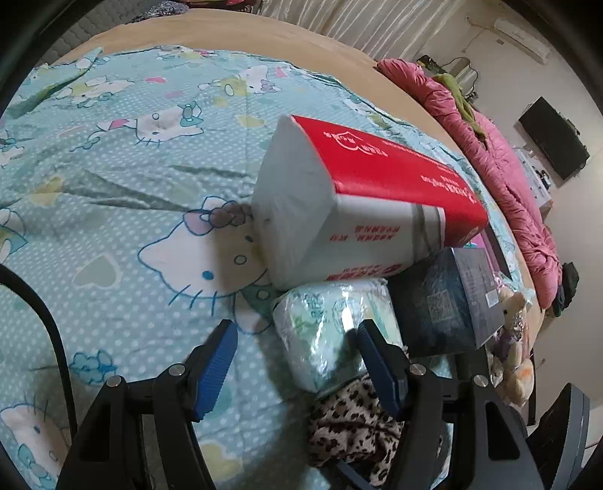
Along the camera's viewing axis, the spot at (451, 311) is 13.1 centimeters out.
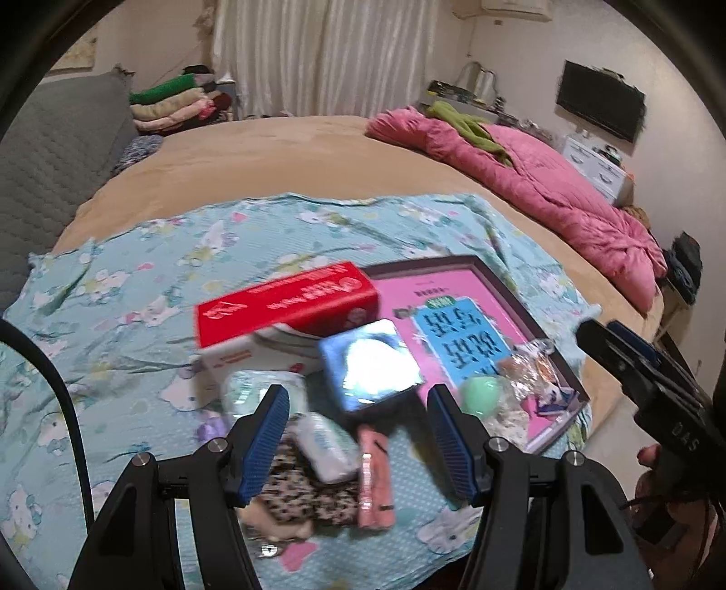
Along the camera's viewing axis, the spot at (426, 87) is 233.0 centimeters out.
